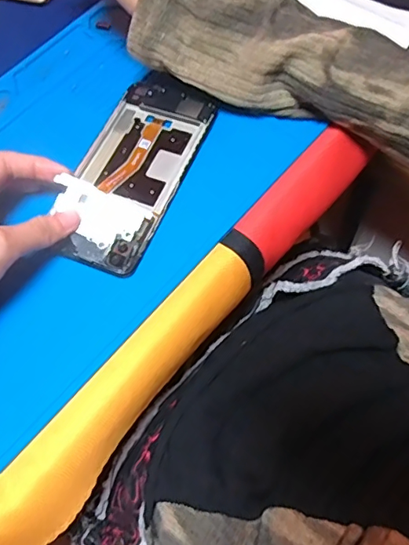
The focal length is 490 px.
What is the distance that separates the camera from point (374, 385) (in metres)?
0.316

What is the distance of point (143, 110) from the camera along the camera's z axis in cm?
36.5

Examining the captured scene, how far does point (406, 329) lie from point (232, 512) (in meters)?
0.172

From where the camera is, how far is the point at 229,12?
0.324 meters

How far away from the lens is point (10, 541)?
0.254 metres

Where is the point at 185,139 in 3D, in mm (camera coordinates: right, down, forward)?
(-14, -93, 353)

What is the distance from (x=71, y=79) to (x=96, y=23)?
0.066 m

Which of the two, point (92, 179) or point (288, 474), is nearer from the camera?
point (288, 474)

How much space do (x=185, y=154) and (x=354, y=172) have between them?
0.127m

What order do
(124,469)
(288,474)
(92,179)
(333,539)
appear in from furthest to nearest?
(124,469), (92,179), (288,474), (333,539)

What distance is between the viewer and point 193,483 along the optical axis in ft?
1.037

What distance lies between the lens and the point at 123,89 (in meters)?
0.375

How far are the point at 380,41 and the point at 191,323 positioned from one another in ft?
0.721

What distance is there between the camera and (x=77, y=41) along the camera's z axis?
0.403 m

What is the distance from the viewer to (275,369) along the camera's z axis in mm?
330

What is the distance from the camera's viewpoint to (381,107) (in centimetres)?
33.0

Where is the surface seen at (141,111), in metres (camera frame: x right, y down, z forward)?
(-0.046, -0.117, 0.365)

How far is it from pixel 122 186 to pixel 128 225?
0.131 feet

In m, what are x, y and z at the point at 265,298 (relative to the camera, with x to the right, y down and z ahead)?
(0.049, 0.021, 0.399)

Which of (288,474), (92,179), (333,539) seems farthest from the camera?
(92,179)

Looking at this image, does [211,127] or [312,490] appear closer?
[312,490]

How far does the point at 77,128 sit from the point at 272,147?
0.143 metres

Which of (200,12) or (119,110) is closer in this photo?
(200,12)
